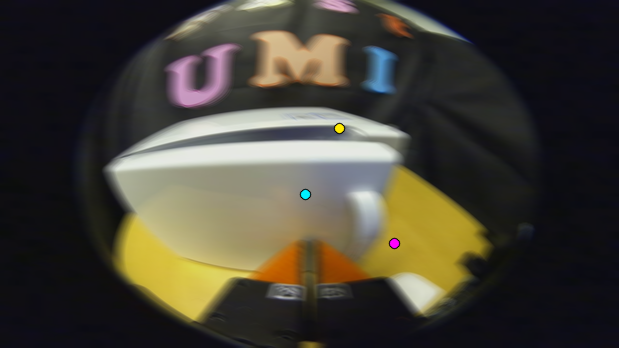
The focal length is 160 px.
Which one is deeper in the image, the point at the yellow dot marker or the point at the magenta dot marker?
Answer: the point at the magenta dot marker
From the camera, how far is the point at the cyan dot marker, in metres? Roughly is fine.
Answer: 0.11 meters
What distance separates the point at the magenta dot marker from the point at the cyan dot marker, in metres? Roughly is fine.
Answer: 0.29 meters
